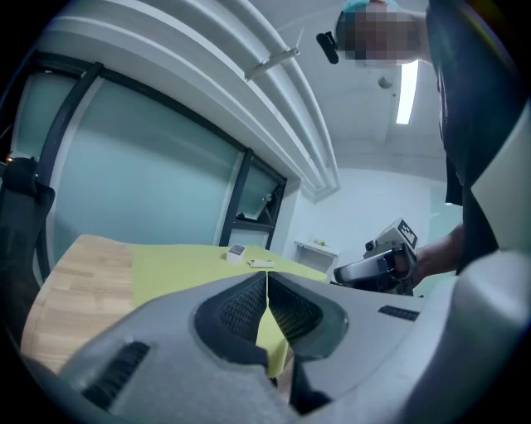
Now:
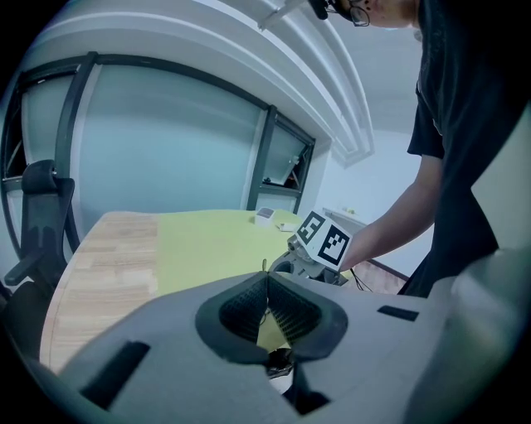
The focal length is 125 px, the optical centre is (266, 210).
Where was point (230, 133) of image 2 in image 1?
[208, 171]
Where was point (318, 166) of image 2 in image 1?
[289, 203]
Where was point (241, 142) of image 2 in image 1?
[218, 180]
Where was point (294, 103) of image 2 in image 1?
[268, 148]
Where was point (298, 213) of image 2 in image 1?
[270, 248]
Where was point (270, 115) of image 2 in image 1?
[247, 157]
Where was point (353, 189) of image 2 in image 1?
[322, 222]
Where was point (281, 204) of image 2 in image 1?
[254, 239]
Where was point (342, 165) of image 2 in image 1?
[311, 201]
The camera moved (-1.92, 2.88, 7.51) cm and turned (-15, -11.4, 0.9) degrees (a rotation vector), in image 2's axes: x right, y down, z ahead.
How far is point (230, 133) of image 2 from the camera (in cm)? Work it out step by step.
Match in image 1: (208, 171)
Lens distortion: too large to triangulate
Depth by eye: about 99.6 cm
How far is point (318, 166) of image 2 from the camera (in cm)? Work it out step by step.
Match in image 1: (289, 203)
Lens distortion: small
Without the rotation = (289, 203) rotated by (15, 11.4, -0.9) degrees = (318, 167)
Disparity in y = 167 - 166 = 1 px, too small to triangulate
Depth by eye: about 161.7 cm
